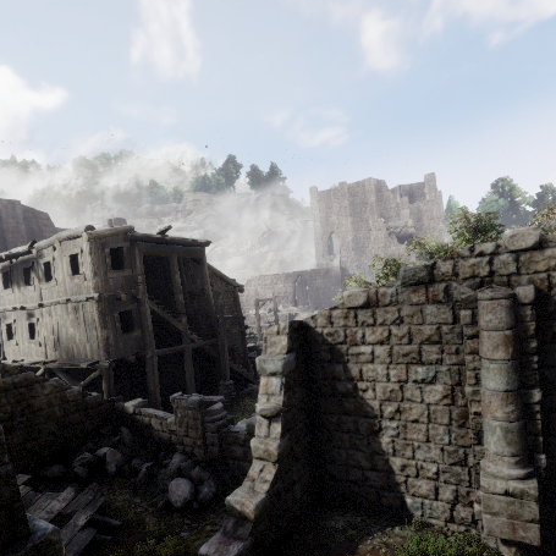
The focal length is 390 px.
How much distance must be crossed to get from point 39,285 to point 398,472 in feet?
58.5

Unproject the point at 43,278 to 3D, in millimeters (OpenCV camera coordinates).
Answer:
(-11233, 42, 18387)

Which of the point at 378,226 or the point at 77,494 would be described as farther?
the point at 378,226

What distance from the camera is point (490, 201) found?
76.6 m

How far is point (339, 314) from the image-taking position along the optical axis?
1027 centimetres

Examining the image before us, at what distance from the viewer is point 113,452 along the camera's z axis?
13042 mm

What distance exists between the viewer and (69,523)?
938cm

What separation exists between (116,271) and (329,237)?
54156mm

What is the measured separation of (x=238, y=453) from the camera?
12.2 m

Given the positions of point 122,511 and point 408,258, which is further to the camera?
point 408,258

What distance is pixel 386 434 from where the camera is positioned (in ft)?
31.7

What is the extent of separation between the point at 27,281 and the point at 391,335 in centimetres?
1855

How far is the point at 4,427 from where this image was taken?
12.0 metres

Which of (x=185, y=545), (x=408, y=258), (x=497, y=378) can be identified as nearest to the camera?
(x=497, y=378)

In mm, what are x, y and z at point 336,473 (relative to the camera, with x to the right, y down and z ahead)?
(1621, 5423, 10405)

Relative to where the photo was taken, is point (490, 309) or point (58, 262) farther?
point (58, 262)

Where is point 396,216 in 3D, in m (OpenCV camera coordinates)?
(19.23, -9.67, 65.77)

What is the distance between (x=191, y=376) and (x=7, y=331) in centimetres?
1047

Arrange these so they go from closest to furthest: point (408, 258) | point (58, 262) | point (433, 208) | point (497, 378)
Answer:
point (497, 378), point (58, 262), point (408, 258), point (433, 208)

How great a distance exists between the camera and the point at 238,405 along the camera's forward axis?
20.0m

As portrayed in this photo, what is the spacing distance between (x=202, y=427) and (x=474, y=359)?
8.54 meters

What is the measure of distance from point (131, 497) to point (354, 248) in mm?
59740

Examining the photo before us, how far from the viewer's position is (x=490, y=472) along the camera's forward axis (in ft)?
25.9
